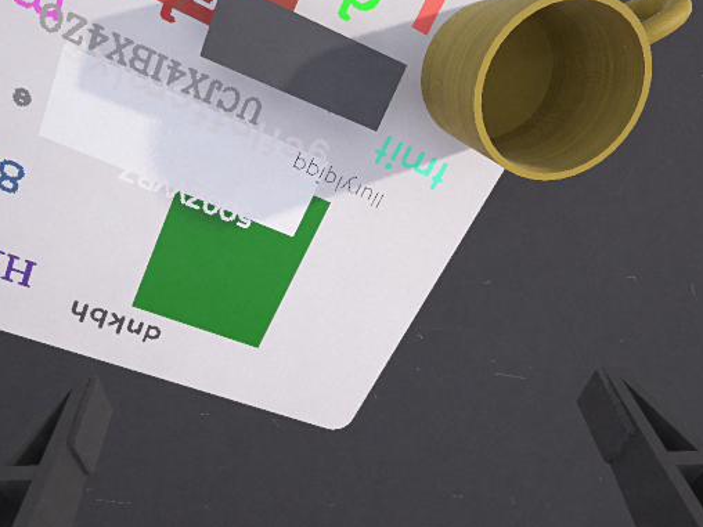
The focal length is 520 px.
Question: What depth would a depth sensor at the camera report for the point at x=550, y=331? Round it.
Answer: 36 centimetres

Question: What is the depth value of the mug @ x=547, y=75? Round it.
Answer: 28 centimetres

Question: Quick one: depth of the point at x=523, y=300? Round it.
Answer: 35 centimetres

